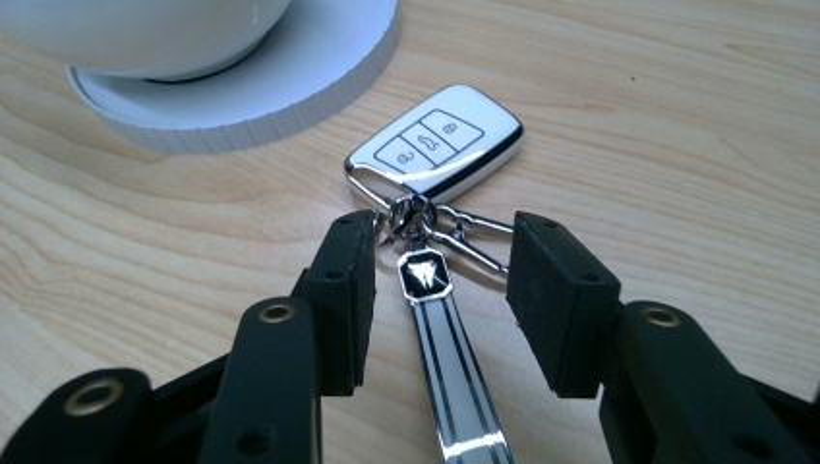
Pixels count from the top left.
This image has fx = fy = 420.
1. Set the gripper width for the white car key fob @ 436,149: how wide is it, in mm? Digits only.
40
2. Report the depth value at the white car key fob @ 436,149. In mm, please. Digits only.
157
3. What's the real length of the white car key fob @ 436,149, longest dimension, in mm? Digits only.
64
